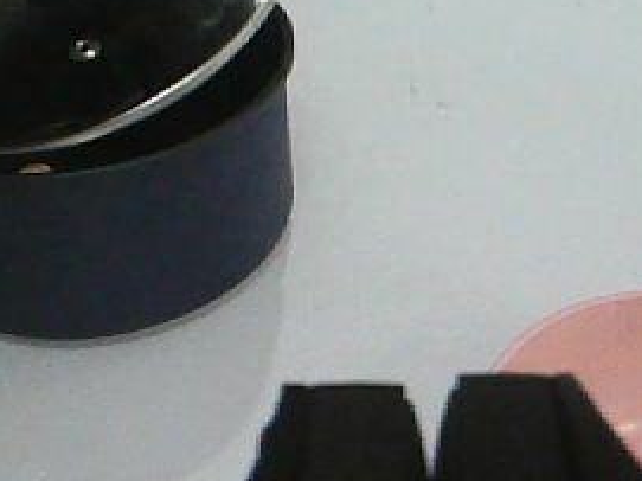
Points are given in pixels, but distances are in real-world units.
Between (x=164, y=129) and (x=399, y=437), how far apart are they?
0.341 meters

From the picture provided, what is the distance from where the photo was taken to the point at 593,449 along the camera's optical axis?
3.92 inches

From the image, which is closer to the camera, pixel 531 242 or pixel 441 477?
pixel 441 477

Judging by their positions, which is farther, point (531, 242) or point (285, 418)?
point (531, 242)

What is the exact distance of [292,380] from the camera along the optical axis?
43.9 cm

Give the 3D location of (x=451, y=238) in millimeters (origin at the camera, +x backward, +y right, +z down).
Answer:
(-501, 56, -1)

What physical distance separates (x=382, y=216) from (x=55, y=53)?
6.18 inches

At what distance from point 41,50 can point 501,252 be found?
0.203 m

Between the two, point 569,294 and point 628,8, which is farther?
point 628,8

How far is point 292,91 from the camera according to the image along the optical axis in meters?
0.600

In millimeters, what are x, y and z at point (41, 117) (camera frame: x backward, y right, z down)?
(-418, -98, -44)

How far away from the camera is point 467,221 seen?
0.509 metres

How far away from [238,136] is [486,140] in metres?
0.172

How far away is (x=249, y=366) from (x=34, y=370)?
0.262ft

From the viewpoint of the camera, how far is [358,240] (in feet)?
1.647

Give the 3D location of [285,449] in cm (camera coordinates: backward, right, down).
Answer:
(-10.2, -0.3, 1.8)

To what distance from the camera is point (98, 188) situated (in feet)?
1.330

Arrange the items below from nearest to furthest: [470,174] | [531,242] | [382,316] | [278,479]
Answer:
1. [278,479]
2. [382,316]
3. [531,242]
4. [470,174]

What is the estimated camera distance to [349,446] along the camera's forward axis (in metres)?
0.100

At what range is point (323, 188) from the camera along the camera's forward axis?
1.749 feet

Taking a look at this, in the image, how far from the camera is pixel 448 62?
61.7 cm

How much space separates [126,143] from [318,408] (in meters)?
0.326

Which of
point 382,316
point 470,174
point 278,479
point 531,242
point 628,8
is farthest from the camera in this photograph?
point 628,8
